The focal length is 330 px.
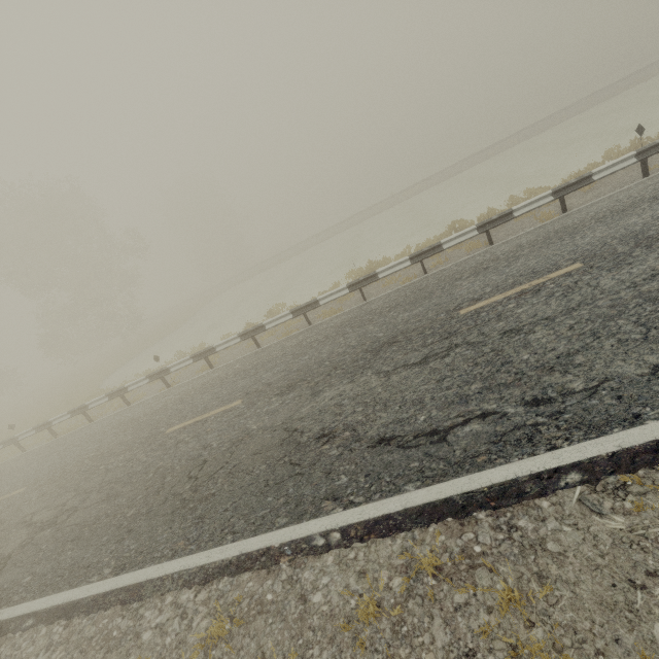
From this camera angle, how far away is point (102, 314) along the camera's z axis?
30391 mm

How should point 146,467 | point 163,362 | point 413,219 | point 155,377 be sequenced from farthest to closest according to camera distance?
point 413,219, point 163,362, point 155,377, point 146,467

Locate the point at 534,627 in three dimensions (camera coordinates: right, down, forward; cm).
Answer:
(149, 216, 239)

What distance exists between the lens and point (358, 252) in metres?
23.4

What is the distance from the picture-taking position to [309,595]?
3.32 metres

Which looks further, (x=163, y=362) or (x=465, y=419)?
(x=163, y=362)

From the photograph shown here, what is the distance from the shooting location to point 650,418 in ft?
10.3

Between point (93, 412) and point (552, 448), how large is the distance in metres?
18.0

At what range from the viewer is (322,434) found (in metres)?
5.19

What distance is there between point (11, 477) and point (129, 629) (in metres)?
11.0

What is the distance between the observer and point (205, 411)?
8164mm

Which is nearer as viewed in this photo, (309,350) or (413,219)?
(309,350)

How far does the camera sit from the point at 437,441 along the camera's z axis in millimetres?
4051

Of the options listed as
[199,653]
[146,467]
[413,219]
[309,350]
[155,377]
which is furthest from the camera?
[413,219]

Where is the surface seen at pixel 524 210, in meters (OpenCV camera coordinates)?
(5.28, -3.22, 8.92)

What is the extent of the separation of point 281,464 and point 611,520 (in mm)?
3854

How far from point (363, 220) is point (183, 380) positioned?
30.6m

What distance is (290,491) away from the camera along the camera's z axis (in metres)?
4.46

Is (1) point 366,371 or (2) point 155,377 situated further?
(2) point 155,377

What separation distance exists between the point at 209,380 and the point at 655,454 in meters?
10.1

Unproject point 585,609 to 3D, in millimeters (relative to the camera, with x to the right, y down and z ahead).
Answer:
(1828, 1997, 2354)

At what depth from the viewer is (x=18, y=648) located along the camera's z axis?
4527 mm

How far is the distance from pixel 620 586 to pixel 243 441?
17.2ft
